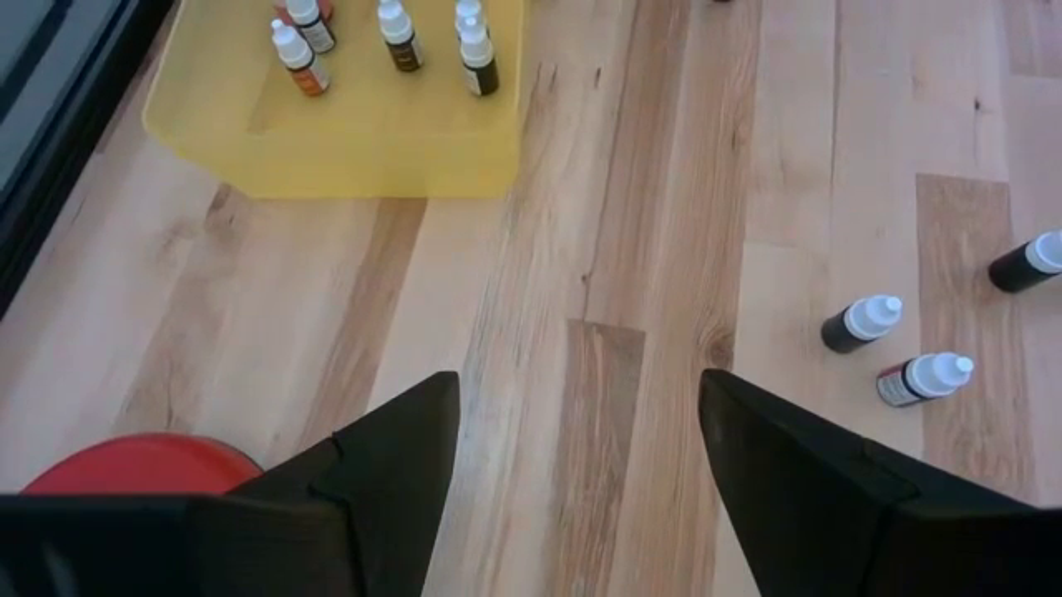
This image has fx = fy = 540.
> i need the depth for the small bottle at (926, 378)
About 22.0 centimeters
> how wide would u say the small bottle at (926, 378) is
About 1.8 centimeters
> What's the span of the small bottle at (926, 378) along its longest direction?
About 4.3 centimeters
